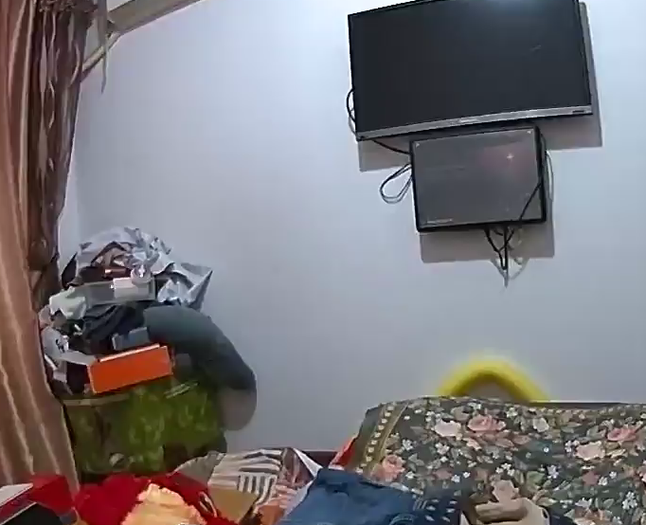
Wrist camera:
(1) Find the difference in distance from the camera, the spot at pixel x=113, y=134 versus the spot at pixel x=200, y=346. Tell me briefly.
Solution: 0.37 m more distance.
(2) Estimate the real-world distance between the spot at pixel x=629, y=201 and the spot at pixel x=274, y=408. Tell me briefly.
Solution: 1.40 m or so.
(3) What's the range from the camera to the spot at pixel x=274, y=408? Tell me briefly.
Solution: Its depth is about 2.09 m.
(4) The spot at pixel x=471, y=335 and the spot at pixel x=113, y=134: distance? Tell me briefly.
Solution: roughly 1.67 m
